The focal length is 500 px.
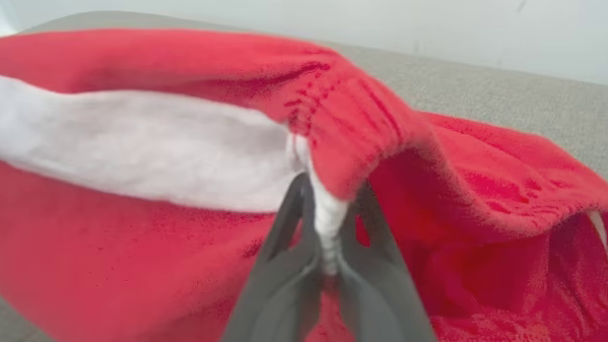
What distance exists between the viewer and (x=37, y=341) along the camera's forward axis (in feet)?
0.850

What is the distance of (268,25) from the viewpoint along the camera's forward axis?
2.387 ft

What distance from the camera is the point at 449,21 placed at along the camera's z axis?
1.842 feet

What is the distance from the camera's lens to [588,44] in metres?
0.483

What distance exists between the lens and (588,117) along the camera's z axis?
0.332 metres

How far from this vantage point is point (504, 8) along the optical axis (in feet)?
1.693

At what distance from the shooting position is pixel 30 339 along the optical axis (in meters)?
0.261

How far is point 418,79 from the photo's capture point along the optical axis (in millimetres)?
416
